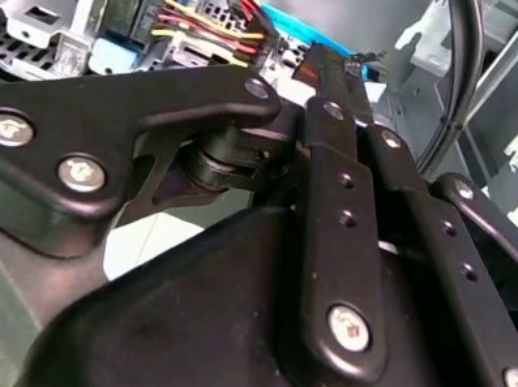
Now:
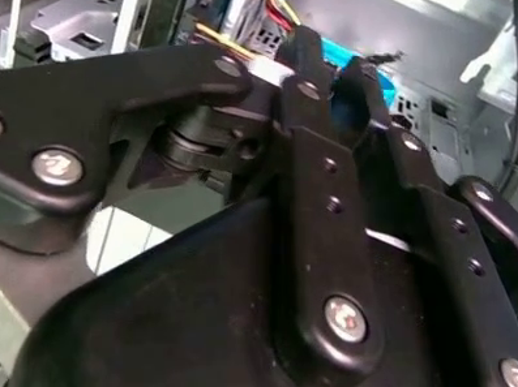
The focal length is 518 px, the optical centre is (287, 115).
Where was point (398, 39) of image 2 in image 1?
[332, 8]
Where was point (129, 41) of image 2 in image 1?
[91, 16]
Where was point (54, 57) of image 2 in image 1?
[9, 32]
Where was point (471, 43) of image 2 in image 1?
[400, 12]
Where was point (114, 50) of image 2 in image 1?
[74, 26]
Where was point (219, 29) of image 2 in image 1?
[182, 1]
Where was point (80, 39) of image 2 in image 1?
[32, 13]
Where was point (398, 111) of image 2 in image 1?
hidden
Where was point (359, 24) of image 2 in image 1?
out of view
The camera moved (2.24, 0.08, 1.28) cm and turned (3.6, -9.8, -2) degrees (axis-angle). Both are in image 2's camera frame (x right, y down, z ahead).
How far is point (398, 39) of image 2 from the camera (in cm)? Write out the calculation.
Same point in image 1: (332, 8)
Lens distortion: small
With the camera's turn undone = (332, 8) rotated by (-3.6, 9.8, 2) degrees = (426, 42)
Parallax in x = 426 - 398 = 28 px
Pixels from centre = 426 - 287 = 139 px
Depth = (focal length * move right - pixels from centre * move ahead) / parallax = (518 * 2.24 - 139 * 1.28) / 28 = (1160.32 - 177.92) / 28 = 982.4 / 28 = 35.1 cm
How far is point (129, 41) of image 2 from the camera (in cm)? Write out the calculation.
Same point in image 1: (91, 16)
Lens distortion: small
With the camera's turn undone = (91, 16) rotated by (-3.6, 9.8, 2) degrees = (191, 48)
Parallax in x = 191 - 129 = 62 px
Pixels from centre = 191 - 287 = -96 px
Depth = (focal length * move right - pixels from centre * move ahead) / parallax = (518 * 2.24 - (-96) * 1.28) / 62 = (1160.32 - (-122.88)) / 62 = 1283.2 / 62 = 20.7 cm
